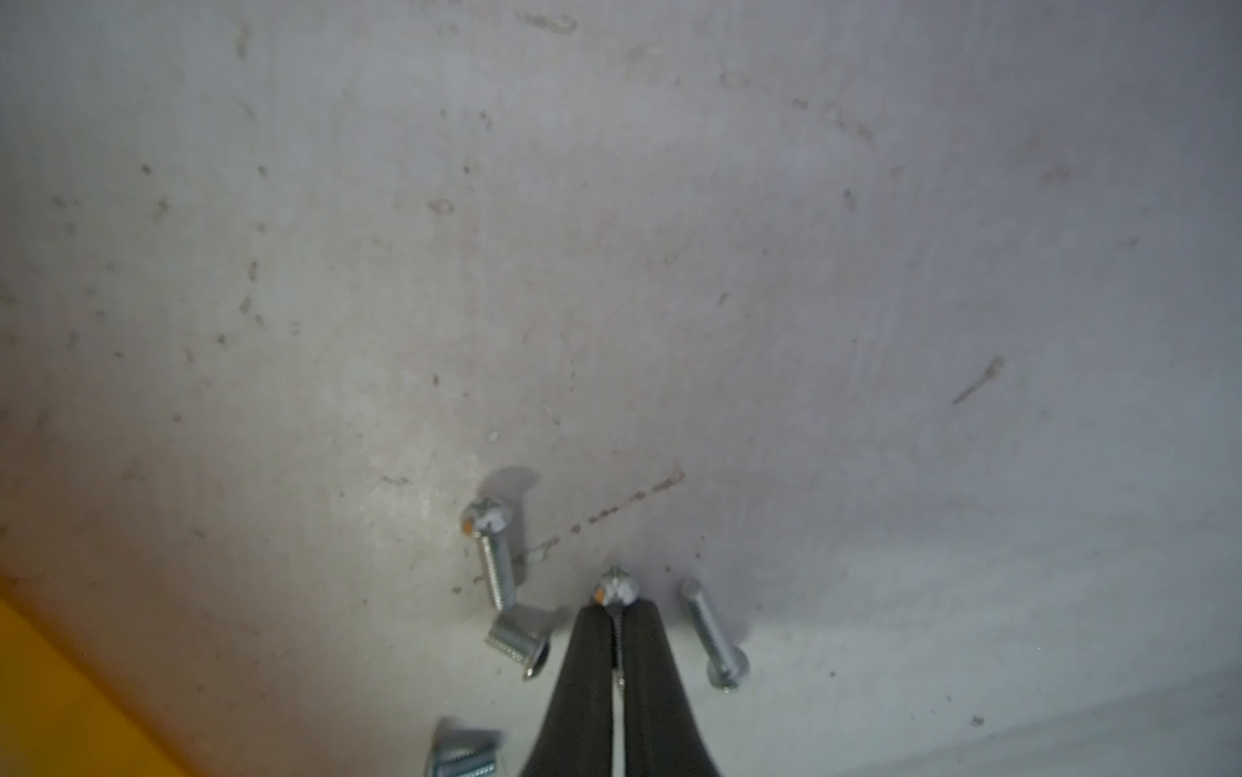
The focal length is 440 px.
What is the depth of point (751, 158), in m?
0.076
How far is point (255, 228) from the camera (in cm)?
7.4
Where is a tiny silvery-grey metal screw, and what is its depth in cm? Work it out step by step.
Location: (726, 659)
Edge pixels: (699, 581), (735, 690)
Size in the image = √((735 - 699)² + (690 - 581)²) = 115 px
Actual size ≈ 2.8 cm
Depth = focal length × actual size / size in the image = 440 × 2.8 / 115 = 10.7 cm
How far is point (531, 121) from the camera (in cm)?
7.2
